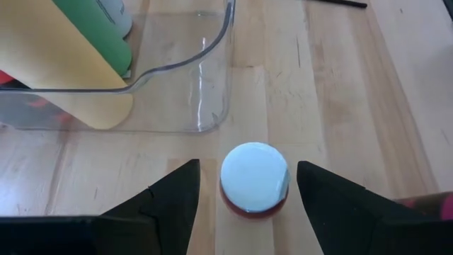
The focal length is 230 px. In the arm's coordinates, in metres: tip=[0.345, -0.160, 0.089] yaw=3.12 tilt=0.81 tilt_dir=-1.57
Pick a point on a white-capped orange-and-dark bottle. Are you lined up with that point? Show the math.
White-capped orange-and-dark bottle: pixel (253, 176)
Spot straight below the gripper: (249, 169)
Offset right in the image ≈ 0.000 m
Offset up in the image ≈ -0.008 m
Image right, in the arm's axes = (cos(yaw), sin(yaw)) = (cos(3.12), sin(3.12)) = (-1.000, 0.022)
Image up, in the arm's axes = (-sin(yaw), cos(yaw)) = (-0.022, -1.000)
Move = offset right × image right + offset up × image up = 0.000 × (-1.000, 0.022) + (-0.008) × (-0.022, -1.000) = (0.000, 0.008) m
Goal = tip + move = (0.345, -0.160) + (0.000, 0.008) = (0.345, -0.152) m
Distance to move = √(0.000² + 0.008²) = 0.008 m
Lined up (within 0.02 m)? 0.008 < 0.02, so yes
